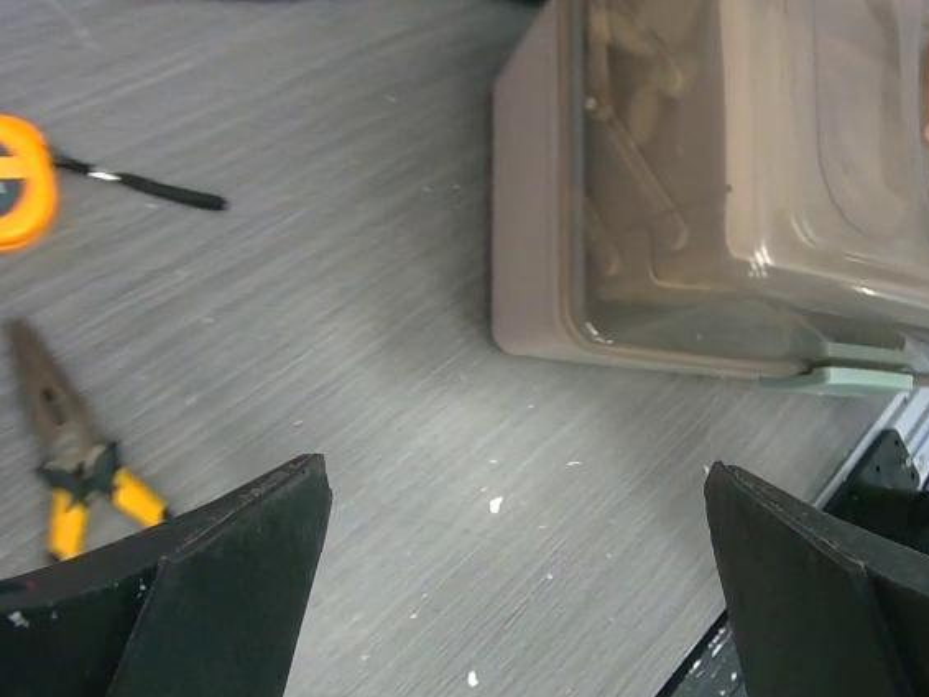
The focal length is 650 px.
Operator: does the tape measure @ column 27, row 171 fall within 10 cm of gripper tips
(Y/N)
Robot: N
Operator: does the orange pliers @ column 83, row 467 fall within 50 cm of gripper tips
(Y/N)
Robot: Y
